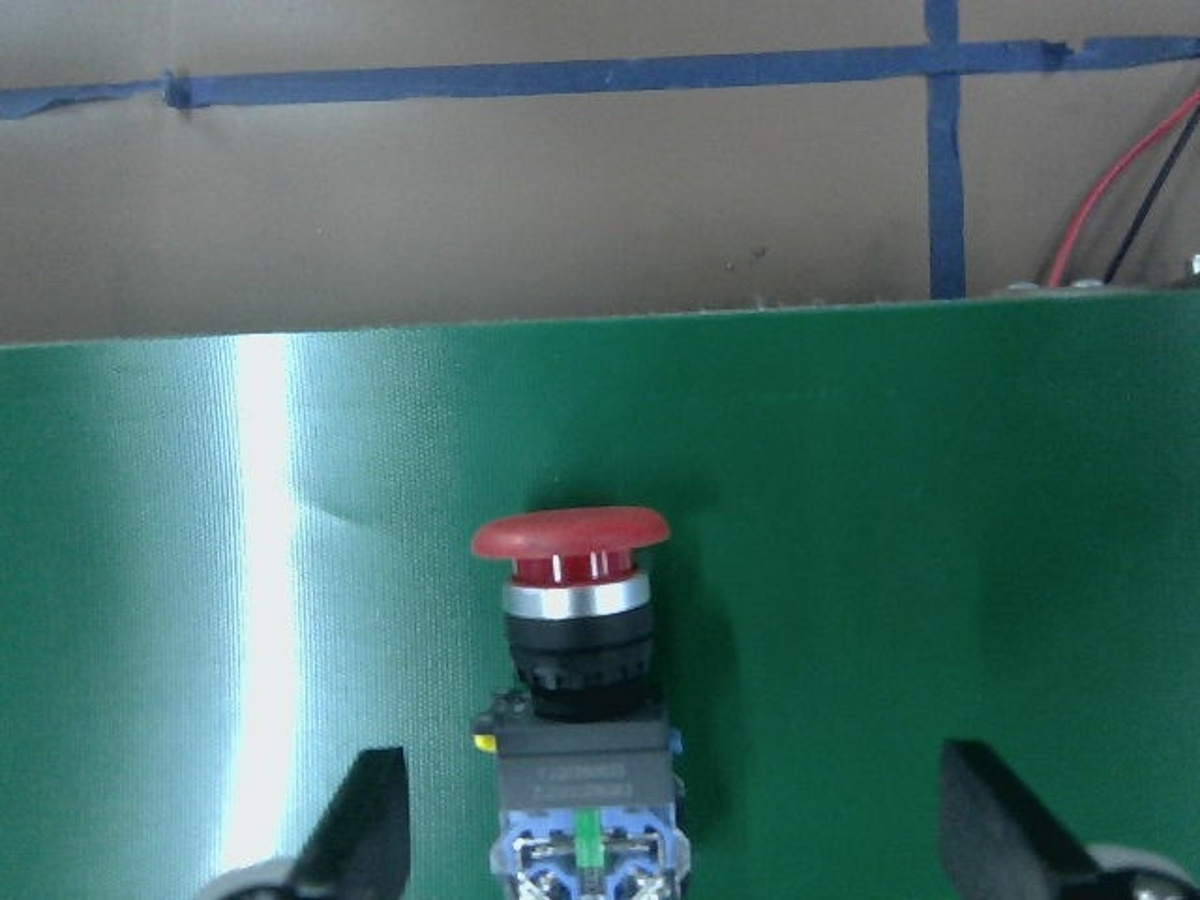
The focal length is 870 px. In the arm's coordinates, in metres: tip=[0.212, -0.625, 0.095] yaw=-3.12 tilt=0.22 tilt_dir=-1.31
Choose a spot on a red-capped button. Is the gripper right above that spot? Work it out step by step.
Red-capped button: pixel (567, 647)
Going straight down, the gripper lands at: (667, 749)
Offset right in the picture: about -0.020 m
Offset up in the picture: about 0.019 m
Picture right, in the arm's axes = (cos(yaw), sin(yaw)) = (cos(-3.12), sin(-3.12)) = (-1.000, -0.022)
Picture up, in the arm's axes = (-sin(yaw), cos(yaw)) = (0.022, -1.000)
Move = offset right * picture right + offset up * picture up = -0.020 * (-1.000, -0.022) + 0.019 * (0.022, -1.000) = (0.020, -0.019) m
Goal = tip + move = (0.212, -0.625) + (0.020, -0.019) = (0.232, -0.644) m
Length of the move = sqrt(0.020^2 + (-0.019)^2) = 0.028 m
Lined up (within 0.02 m)? 0.028 >= 0.02, so no
